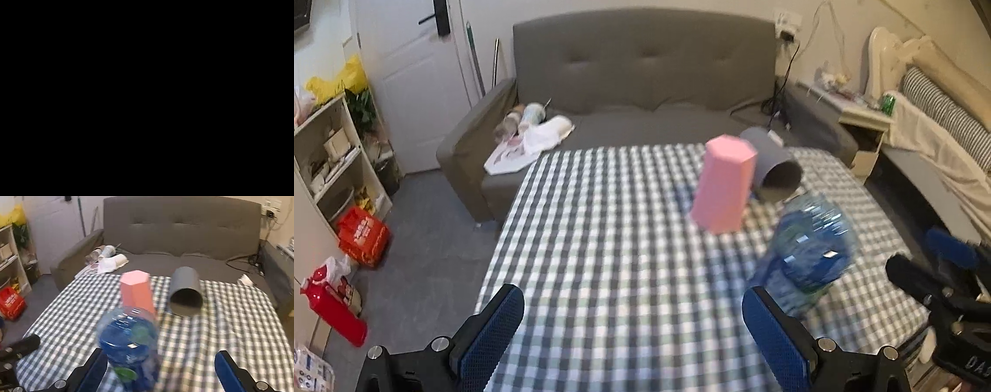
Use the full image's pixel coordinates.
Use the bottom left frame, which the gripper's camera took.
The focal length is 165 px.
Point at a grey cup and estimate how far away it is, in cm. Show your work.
Pixel: (185, 294)
Edges: (185, 266), (185, 316)
Apparent size = 316 − 266 = 50 px
Physical size ≈ 11.1 cm
Distance from the camera = focal length × physical size / apparent size = 165 × 11.1 / 50 = 36.6 cm
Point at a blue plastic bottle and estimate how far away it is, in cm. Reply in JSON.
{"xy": [129, 343], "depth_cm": 15.6}
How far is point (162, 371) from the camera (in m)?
0.240
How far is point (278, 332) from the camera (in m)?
0.284
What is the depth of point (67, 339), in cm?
28.5
